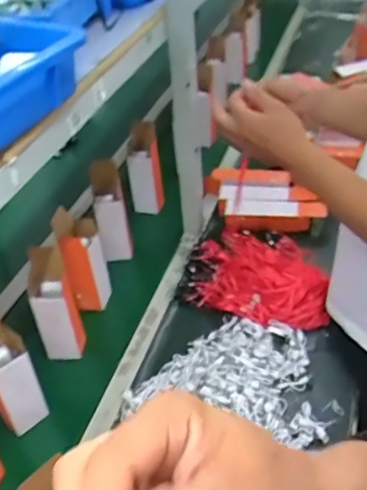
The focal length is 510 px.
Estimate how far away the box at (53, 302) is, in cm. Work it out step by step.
Edges: (35, 246), (71, 360)
Real size ~ 22.9 cm
Apparent size = sqrt((71 - 35)**2 + (360 - 246)**2) = 120 px
Depth = focal length * real size / apparent size = 510 * 22.9 / 120 = 97.3 cm
